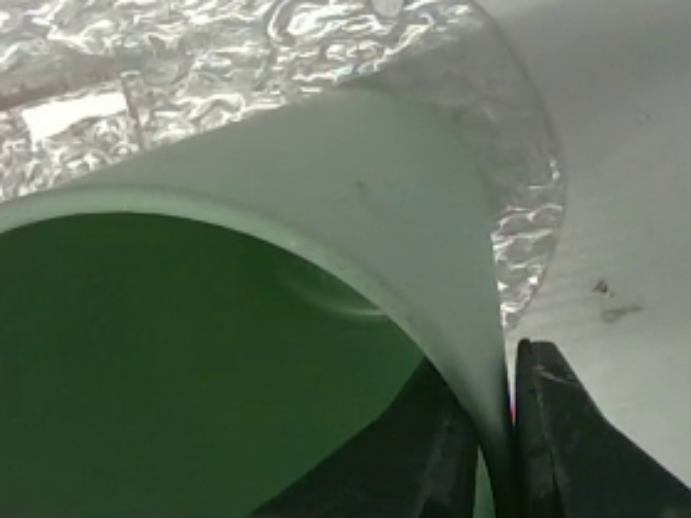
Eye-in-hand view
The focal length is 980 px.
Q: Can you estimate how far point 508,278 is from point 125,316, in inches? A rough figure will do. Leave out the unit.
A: 4
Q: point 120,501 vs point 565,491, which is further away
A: point 120,501
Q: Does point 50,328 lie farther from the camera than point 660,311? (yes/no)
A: no
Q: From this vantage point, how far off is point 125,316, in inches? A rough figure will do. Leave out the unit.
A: 7
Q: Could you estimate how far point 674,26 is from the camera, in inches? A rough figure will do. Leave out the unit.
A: 9
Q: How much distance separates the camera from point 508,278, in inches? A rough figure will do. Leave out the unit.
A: 10
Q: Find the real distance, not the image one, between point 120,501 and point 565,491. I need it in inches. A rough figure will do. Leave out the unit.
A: 4
